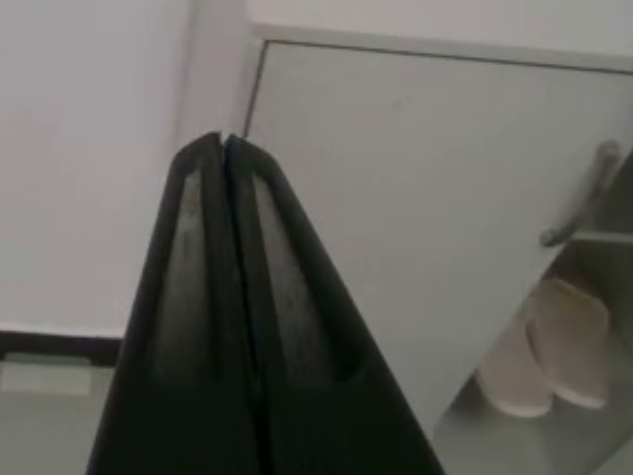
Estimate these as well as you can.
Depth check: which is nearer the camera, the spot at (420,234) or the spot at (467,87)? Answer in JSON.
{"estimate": "spot at (467,87)"}
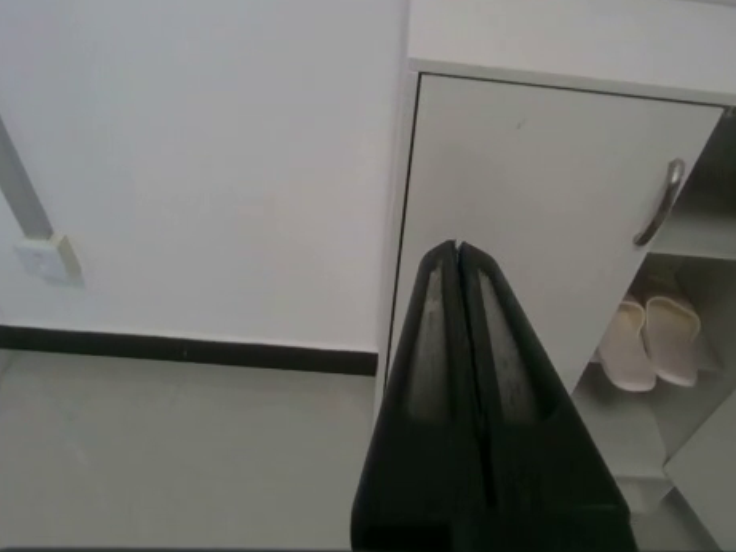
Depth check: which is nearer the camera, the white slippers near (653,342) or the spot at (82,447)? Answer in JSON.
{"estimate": "white slippers near (653,342)"}
